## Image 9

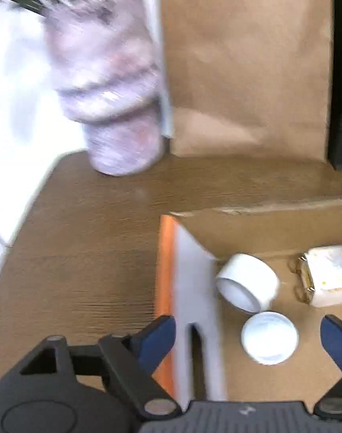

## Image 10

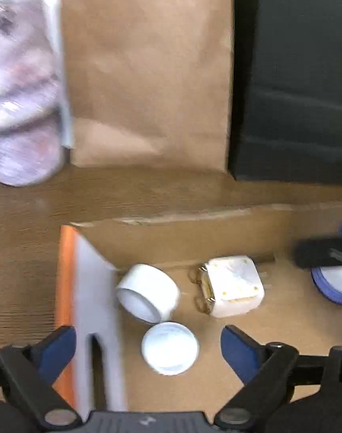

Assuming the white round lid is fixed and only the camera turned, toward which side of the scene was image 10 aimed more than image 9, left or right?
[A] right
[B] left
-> [A] right
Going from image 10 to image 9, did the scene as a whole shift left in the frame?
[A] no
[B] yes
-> [A] no
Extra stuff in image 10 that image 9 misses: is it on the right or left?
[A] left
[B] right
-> [B] right
